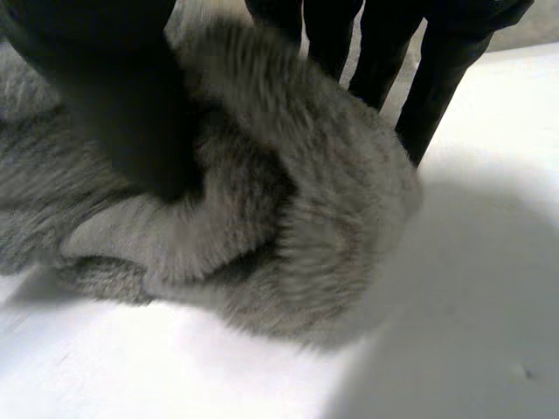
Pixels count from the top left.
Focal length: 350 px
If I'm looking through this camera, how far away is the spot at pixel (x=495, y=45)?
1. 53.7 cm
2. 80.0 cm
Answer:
1.
